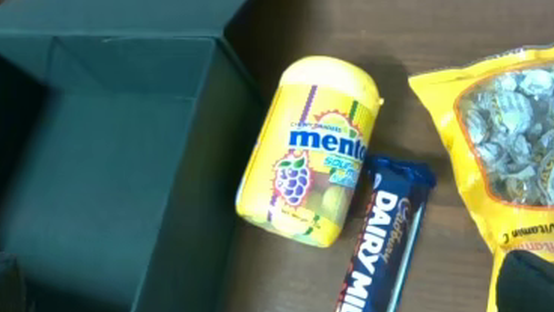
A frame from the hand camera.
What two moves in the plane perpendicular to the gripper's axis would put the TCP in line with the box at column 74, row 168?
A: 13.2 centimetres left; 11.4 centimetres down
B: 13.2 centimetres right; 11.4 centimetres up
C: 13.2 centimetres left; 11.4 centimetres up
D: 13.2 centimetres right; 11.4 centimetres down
A: 13.2 centimetres left; 11.4 centimetres down
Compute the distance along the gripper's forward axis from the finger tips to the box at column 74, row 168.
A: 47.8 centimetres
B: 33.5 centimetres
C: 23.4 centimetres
C: 23.4 centimetres
